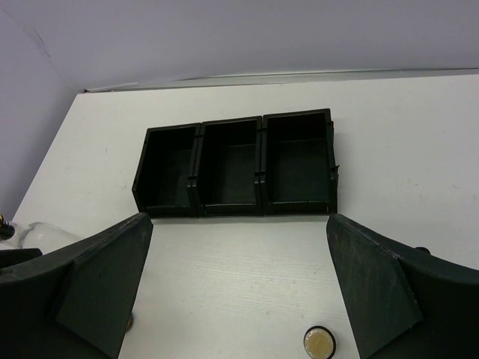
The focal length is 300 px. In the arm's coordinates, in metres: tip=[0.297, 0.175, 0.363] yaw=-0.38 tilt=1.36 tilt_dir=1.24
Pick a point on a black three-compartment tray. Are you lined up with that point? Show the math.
Black three-compartment tray: at (268, 164)
Going straight down, the gripper lands at: (301, 299)
Offset right in the image: about -0.029 m
Offset up in the image: about 0.213 m
Image right, in the arm's axes = (cos(yaw), sin(yaw)) = (cos(-0.38), sin(-0.38)) = (0.929, -0.371)
Image up, in the arm's axes = (-sin(yaw), cos(yaw)) = (0.371, 0.929)
Move = offset right * image right + offset up * image up = -0.029 * (0.929, -0.371) + 0.213 * (0.371, 0.929) = (0.052, 0.209) m
Goal = tip + move = (0.297, 0.175) + (0.052, 0.209) = (0.349, 0.384) m
Length of the move = sqrt(0.052^2 + 0.209^2) = 0.215 m
Lined up (within 0.02 m)? 0.215 >= 0.02, so no
